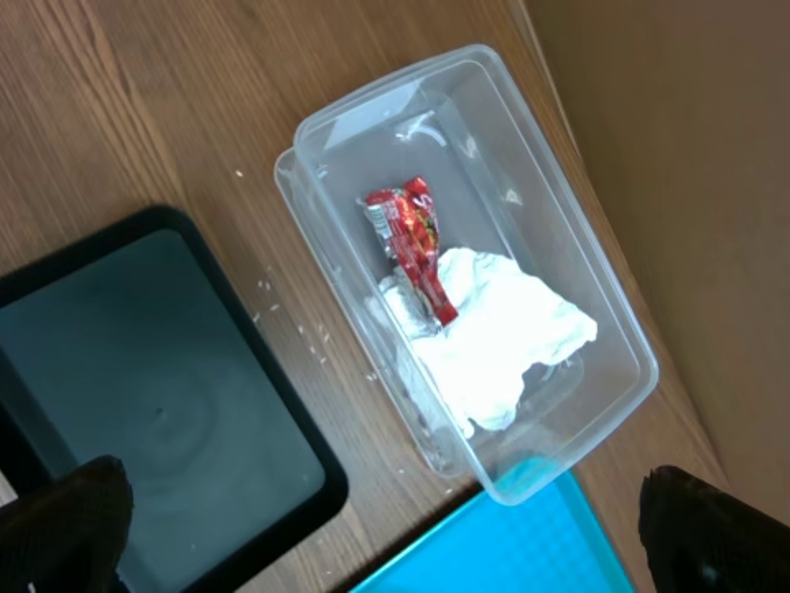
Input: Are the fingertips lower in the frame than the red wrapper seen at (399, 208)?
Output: Yes
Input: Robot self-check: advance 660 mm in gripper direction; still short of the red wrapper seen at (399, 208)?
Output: No
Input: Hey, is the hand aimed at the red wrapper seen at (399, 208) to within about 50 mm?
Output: No
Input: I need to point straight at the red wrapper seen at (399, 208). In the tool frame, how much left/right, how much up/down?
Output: 8 mm right; 62 mm down
